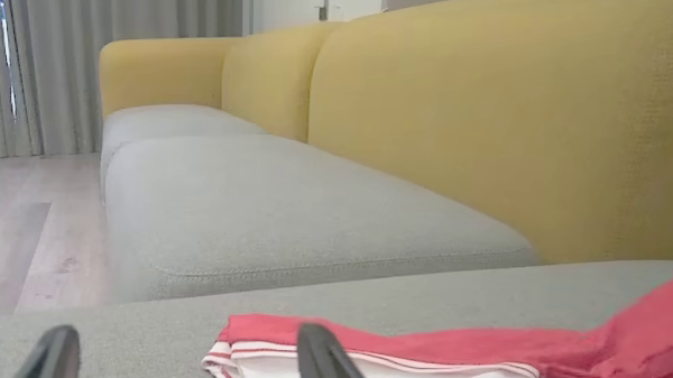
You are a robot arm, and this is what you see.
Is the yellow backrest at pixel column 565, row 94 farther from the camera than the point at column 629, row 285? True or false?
True
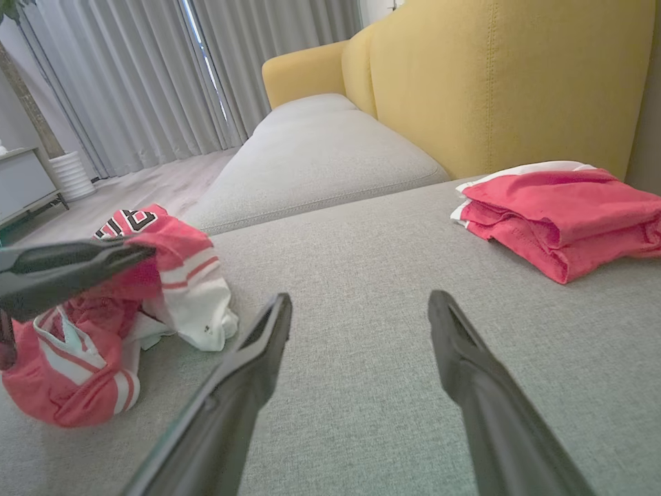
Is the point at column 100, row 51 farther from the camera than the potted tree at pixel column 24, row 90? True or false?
True
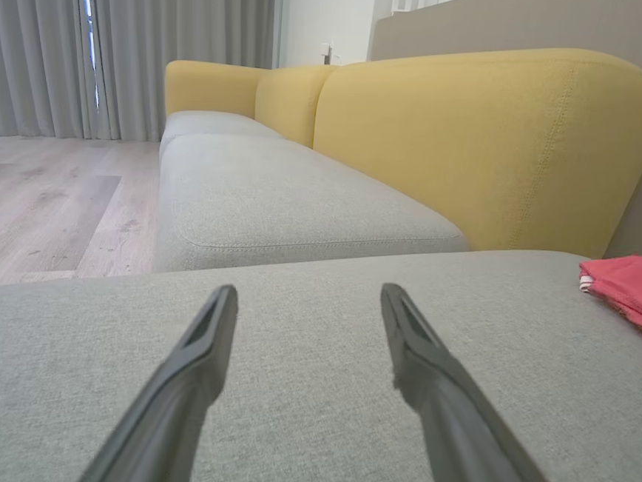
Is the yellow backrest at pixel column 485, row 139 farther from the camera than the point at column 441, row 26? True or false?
False
